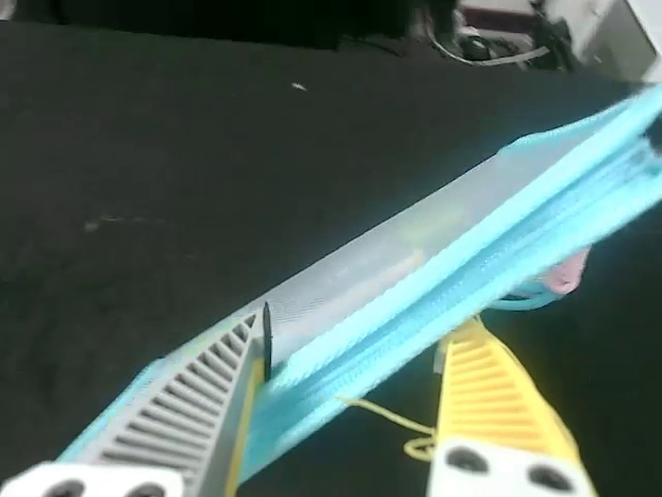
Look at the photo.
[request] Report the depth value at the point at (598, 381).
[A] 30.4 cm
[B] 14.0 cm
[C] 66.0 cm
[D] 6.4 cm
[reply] [A]
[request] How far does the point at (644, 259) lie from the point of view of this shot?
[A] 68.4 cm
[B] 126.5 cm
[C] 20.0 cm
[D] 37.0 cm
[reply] [D]
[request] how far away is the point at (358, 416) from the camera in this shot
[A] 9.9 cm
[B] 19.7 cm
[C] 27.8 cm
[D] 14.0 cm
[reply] [C]
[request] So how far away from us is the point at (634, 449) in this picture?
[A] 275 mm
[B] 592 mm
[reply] [A]
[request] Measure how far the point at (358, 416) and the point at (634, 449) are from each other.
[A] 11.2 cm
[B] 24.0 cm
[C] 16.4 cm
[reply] [C]
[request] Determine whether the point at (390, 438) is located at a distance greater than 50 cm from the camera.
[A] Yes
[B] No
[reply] [B]
